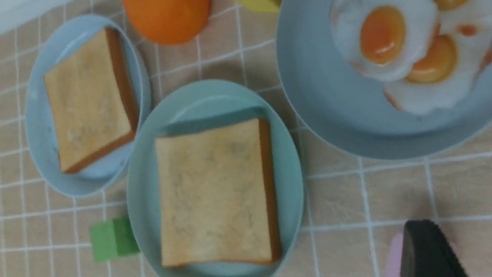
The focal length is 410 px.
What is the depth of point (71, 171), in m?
0.453
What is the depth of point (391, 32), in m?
0.289
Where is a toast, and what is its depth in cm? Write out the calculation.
Location: (90, 91)
Endpoints: (82, 45), (102, 156)
Size in pixels = sqrt((102 - 82)**2 + (156 - 45)**2) = 113 px
Real size ~ 12.2 cm
Depth = focal length * real size / size in pixels = 410 * 12.2 / 113 = 44.3 cm
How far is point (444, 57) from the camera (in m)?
0.280
